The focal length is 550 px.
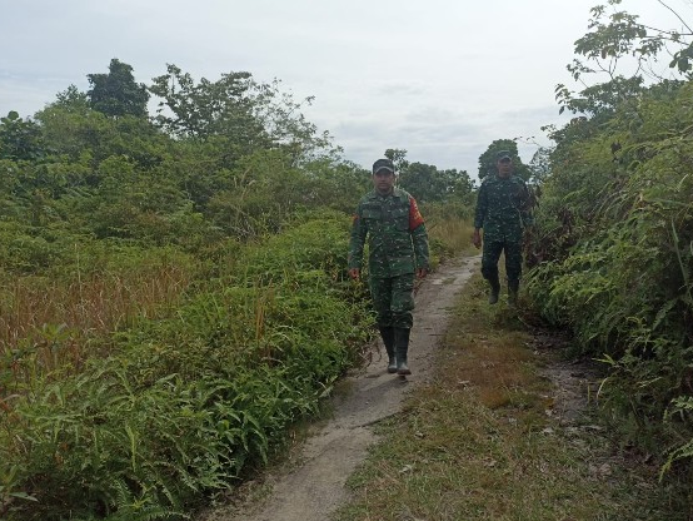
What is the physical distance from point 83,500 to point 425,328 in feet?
14.2

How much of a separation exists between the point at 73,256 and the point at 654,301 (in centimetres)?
774

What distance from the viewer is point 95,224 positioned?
10.2 m

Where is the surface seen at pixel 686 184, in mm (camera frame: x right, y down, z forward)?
(1773, -395, 2783)

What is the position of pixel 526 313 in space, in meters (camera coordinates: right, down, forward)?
(2.05, 0.61, 6.17)

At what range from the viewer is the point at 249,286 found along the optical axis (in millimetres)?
6547

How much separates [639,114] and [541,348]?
275 centimetres

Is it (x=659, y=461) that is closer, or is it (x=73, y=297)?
(x=659, y=461)

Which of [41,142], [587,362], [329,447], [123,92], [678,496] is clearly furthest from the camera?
[123,92]

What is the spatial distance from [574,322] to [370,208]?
7.27 ft

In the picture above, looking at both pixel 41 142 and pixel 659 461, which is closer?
pixel 659 461

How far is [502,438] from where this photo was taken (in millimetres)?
3576

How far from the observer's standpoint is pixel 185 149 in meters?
14.8

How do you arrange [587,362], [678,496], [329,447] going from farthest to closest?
[587,362] > [329,447] > [678,496]

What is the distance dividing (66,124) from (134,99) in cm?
1375

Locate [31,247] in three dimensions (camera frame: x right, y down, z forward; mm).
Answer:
(-4713, -197, 8387)

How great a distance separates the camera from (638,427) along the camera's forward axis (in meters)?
2.95

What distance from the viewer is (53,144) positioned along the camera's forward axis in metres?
14.7

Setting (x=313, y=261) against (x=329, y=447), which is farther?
(x=313, y=261)

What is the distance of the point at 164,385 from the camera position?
3.83 meters

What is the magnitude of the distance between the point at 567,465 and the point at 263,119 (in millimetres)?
16162

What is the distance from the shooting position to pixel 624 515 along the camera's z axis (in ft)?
8.84

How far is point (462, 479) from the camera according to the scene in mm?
3164
